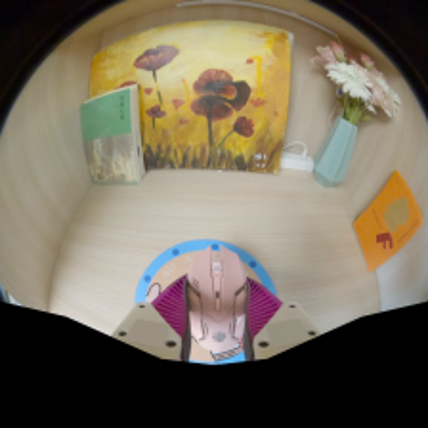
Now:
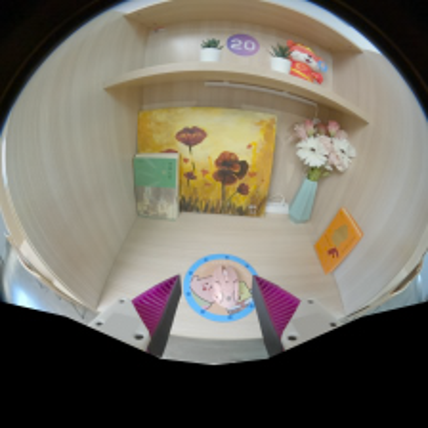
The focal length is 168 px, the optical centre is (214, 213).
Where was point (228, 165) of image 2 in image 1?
[216, 88]
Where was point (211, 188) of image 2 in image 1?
[189, 127]
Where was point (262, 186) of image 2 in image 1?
[276, 123]
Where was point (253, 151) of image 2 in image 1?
[256, 68]
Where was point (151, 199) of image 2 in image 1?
[103, 157]
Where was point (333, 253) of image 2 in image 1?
[384, 241]
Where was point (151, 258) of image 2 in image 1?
[95, 249]
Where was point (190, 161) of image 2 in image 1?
[154, 91]
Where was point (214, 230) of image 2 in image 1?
[197, 195]
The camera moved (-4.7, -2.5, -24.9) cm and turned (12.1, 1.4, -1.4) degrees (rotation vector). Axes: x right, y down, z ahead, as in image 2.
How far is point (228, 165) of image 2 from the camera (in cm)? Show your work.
Match in image 1: (216, 88)
Lens distortion: too large to triangulate
Depth by eye ≈ 56.7 cm
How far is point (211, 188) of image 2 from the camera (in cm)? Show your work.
Match in image 1: (189, 127)
Lens distortion: too large to triangulate
Depth by eye ≈ 61.1 cm
